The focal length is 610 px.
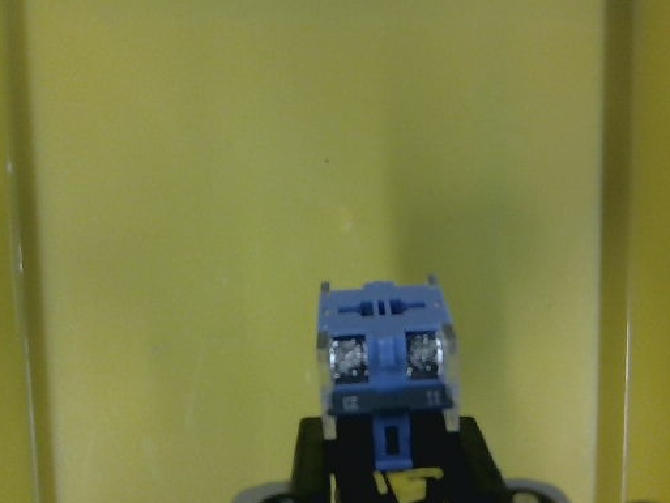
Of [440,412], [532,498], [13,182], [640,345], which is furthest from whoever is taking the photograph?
[640,345]

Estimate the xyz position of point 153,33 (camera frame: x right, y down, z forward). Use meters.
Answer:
(-0.059, -0.071, 0.197)

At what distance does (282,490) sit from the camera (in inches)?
4.78

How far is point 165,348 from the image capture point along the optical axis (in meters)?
0.21

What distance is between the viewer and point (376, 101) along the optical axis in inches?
8.18

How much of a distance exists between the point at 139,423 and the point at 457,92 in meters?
0.16

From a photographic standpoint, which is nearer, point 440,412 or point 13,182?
point 440,412

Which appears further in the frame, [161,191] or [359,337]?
[161,191]

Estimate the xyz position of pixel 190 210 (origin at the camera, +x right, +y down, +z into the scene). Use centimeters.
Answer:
(-4.9, -1.4, 20.5)

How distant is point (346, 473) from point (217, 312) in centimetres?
9.1

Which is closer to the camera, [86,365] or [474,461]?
[474,461]

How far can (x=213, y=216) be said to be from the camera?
20.6cm

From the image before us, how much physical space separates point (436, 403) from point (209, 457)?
0.363 ft

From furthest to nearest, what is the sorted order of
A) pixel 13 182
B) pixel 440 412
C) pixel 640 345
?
pixel 640 345 → pixel 13 182 → pixel 440 412

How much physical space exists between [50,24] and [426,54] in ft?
0.41

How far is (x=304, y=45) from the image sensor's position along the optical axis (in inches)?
7.99

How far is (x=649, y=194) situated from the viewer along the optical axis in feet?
0.70

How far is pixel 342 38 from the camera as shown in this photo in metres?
0.20

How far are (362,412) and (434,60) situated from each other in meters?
0.13

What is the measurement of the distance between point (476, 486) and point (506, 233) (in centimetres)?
11.4

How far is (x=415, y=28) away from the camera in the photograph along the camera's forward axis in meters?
0.21

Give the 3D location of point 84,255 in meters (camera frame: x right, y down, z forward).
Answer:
(-0.083, 0.001, 0.203)

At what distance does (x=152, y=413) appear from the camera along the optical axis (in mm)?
212
